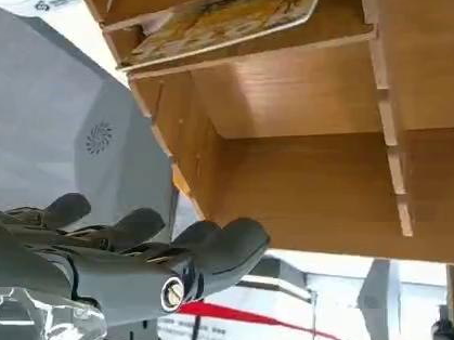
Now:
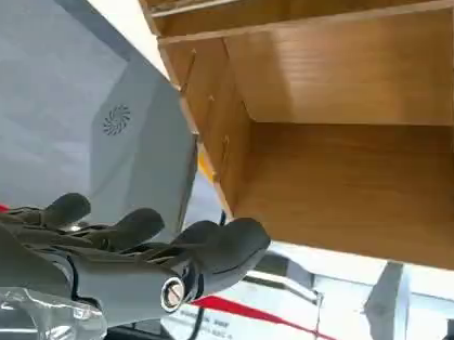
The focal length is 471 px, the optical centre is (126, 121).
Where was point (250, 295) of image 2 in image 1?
[245, 299]
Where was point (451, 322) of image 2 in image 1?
[441, 307]
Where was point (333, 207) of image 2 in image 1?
[297, 211]
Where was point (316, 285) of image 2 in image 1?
[310, 283]
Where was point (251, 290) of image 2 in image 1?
[246, 294]
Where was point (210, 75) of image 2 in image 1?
[178, 101]
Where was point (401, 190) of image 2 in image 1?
[355, 191]
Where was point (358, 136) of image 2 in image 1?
[315, 146]
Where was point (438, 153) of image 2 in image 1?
[384, 155]
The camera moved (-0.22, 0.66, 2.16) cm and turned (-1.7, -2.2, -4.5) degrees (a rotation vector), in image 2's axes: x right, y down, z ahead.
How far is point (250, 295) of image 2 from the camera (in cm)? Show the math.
Match in image 1: (245, 299)
Lens distortion: small
Corrected for the turn = (245, 299) rotated by (1.7, 2.2, 4.5) degrees = (249, 294)
Shift in x = 249 − 250 = -1 px, too small to triangulate
Depth ≈ 470.6 cm
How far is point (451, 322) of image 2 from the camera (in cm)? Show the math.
Match in image 1: (441, 307)
Lens distortion: small
Corrected for the turn = (441, 307) rotated by (1.7, 2.2, 4.5) degrees = (448, 321)
Shift in x = 448 − 451 = -3 px, too small to triangulate
Depth ≈ 447.0 cm
